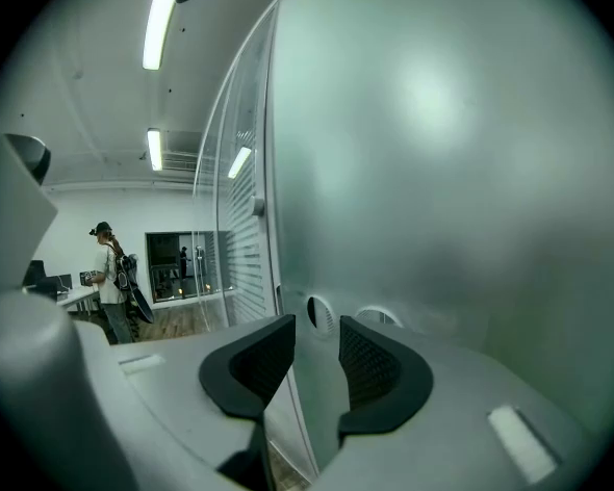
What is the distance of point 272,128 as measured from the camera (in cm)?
22.7

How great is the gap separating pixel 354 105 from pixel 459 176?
0.120 metres

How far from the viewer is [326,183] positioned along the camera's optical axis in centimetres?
15.7

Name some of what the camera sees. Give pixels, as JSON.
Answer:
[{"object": "glass door", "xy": [452, 191]}, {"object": "round fitting", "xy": [321, 314]}, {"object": "person", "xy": [112, 279]}]

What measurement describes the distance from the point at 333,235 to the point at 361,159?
0.076 meters

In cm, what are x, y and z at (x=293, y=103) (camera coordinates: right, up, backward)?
(-2.4, 21.8, -19.1)

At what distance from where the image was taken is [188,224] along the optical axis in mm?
3133

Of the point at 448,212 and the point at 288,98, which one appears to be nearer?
the point at 448,212

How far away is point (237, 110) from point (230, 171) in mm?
219

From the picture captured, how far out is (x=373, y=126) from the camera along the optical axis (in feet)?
0.359

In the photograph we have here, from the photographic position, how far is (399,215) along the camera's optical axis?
0.339 ft

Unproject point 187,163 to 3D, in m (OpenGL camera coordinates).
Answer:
(-2.640, 1.756, -2.767)

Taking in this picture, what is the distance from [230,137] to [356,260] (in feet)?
1.865

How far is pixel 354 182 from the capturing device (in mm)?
131

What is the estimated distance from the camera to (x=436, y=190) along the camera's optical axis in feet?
0.265

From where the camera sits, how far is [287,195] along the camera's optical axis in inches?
8.19

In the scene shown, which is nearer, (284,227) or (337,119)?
(337,119)

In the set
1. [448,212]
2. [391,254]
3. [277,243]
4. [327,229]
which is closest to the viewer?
[448,212]
